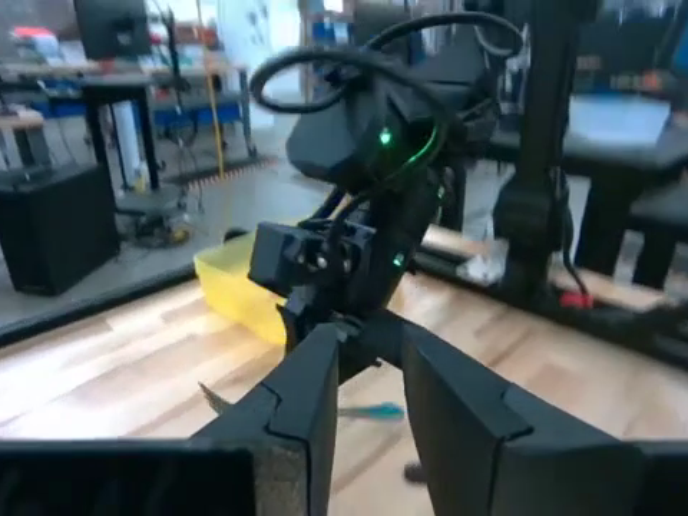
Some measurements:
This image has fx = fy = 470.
Query: Estimate depth: pixel (79,238).
(A) 98.6 in (B) 172.5 in
Result: A
Query: Of pixel (416,199) and pixel (553,248), which lies nearer to the camera?
(A) pixel (553,248) (B) pixel (416,199)
Result: B
Query: Estimate the distance between the camera and pixel (588,406).
(A) 45.3 in (B) 28.5 in (C) 11.3 in (D) 18.0 in
Result: D
